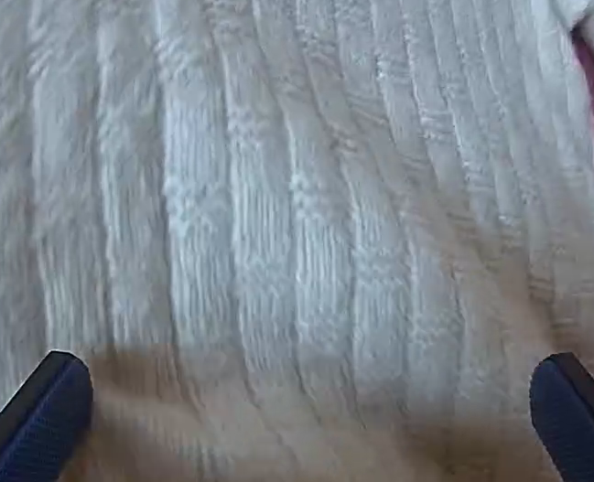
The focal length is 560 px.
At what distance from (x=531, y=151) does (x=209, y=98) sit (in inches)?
5.82

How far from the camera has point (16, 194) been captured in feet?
0.386

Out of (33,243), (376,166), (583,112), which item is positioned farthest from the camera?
(583,112)

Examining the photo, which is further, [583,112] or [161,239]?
[583,112]

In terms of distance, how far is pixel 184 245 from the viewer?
0.464 ft

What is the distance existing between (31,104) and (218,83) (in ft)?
0.168

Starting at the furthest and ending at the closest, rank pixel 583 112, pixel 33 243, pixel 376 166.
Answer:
pixel 583 112
pixel 376 166
pixel 33 243

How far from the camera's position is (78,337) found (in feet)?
0.410

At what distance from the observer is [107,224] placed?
13.1 centimetres

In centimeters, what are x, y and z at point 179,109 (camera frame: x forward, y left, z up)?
(14.3, 3.0, 3.4)

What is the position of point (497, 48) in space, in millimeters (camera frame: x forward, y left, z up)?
(233, -90, 85)

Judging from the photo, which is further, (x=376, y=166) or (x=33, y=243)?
(x=376, y=166)

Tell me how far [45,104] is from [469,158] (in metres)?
0.151

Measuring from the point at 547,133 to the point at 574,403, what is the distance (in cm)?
16.8

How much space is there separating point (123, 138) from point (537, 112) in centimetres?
18.7

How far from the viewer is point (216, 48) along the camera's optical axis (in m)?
0.151

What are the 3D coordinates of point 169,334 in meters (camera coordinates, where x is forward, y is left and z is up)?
(0.139, 0.032, -0.024)

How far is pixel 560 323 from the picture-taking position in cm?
21.8

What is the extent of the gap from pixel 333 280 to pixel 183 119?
60 millimetres

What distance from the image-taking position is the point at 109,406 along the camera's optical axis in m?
0.130

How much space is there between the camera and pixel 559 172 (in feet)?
0.769

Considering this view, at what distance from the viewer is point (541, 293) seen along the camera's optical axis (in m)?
0.215

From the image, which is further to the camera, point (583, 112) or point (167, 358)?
point (583, 112)
